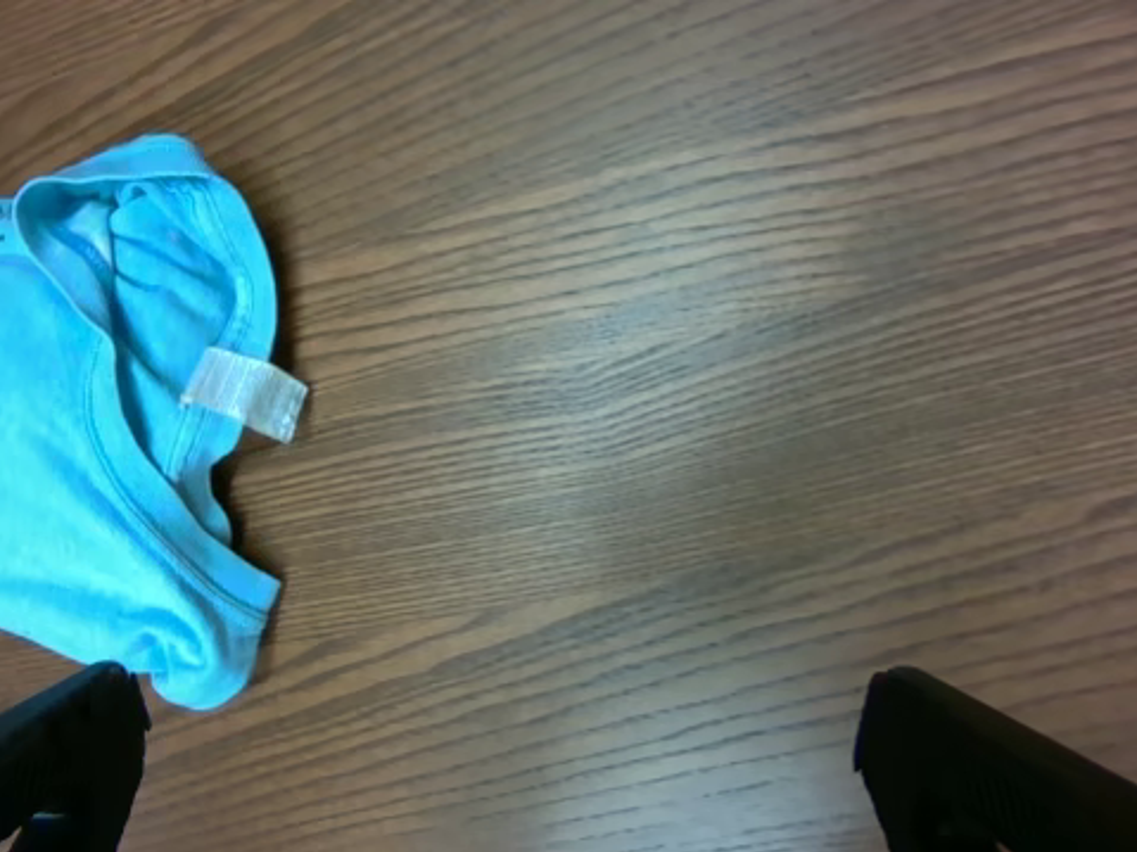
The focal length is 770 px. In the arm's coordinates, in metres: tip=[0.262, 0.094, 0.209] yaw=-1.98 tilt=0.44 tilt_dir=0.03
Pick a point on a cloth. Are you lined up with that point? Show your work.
Cloth: pixel (36, 513)
Going straight down, the gripper lands at: (610, 494)
Error right in the image ≈ -0.222 m
Error up in the image ≈ -0.009 m
Image right, in the arm's axes = (cos(yaw), sin(yaw)) = (cos(-1.98), sin(-1.98)) = (-0.398, -0.917)
Image up, in the arm's axes = (-sin(yaw), cos(yaw)) = (0.917, -0.398)
Move = error right × image right + error up × image up = -0.222 × (-0.398, -0.917) + (-0.009) × (0.917, -0.398) = (0.080, 0.207) m
New position = tip + move = (0.262, 0.094) + (0.080, 0.207) = (0.342, 0.301) m
Length of the move = √(0.080² + 0.207²) = 0.222 m
Lined up (within 0.02 m)? 0.222 ≥ 0.02, so no
